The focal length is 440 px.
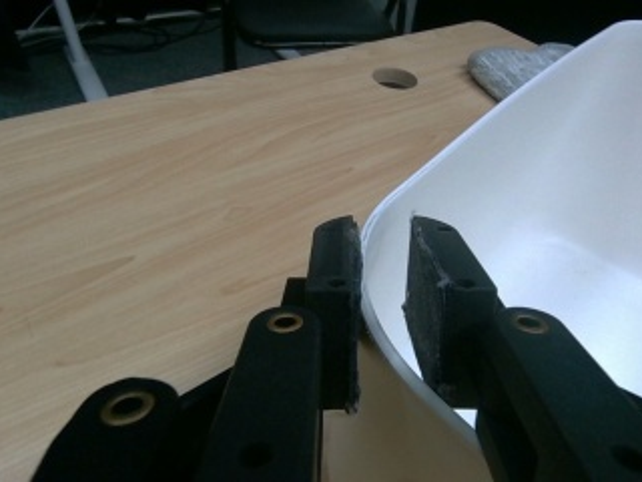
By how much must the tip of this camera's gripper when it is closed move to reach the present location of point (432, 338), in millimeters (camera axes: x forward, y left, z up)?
(-32, -6, -11)

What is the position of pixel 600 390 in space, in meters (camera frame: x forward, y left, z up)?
(0.054, -0.036, -0.019)

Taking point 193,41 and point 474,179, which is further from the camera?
point 193,41

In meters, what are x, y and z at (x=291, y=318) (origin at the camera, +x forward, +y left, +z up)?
(0.073, 0.005, -0.013)

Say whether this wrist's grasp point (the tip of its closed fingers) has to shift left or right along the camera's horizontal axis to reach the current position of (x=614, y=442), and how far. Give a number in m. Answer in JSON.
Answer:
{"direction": "right", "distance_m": 0.018}

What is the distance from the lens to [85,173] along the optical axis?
1.077ft

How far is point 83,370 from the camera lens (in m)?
0.225

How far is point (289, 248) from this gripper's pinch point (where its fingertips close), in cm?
18.2

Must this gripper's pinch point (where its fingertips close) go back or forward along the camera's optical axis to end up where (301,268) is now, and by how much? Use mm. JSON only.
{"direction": "forward", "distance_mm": 166}

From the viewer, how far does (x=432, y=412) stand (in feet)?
0.257

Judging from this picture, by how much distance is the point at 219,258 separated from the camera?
0.281 m

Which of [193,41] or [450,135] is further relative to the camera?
[193,41]

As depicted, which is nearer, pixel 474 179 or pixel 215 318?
pixel 474 179

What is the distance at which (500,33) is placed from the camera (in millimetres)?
591

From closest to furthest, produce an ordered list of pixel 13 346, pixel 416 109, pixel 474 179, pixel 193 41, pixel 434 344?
pixel 434 344
pixel 474 179
pixel 13 346
pixel 416 109
pixel 193 41

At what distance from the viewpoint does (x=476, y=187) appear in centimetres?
19.0

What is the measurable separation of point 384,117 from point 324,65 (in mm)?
114

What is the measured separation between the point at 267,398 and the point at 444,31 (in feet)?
2.058

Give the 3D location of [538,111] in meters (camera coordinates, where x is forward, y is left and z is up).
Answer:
(0.208, -0.106, 0.063)

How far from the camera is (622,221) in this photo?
25.9 cm

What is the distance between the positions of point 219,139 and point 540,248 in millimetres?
262

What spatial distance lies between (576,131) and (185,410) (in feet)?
0.865

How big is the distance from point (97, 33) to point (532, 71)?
76.47 inches

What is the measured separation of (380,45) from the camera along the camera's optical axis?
20.89 inches

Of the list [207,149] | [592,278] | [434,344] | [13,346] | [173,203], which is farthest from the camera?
[207,149]

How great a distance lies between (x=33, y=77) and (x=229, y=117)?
159.3 cm

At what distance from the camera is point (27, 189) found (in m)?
0.313
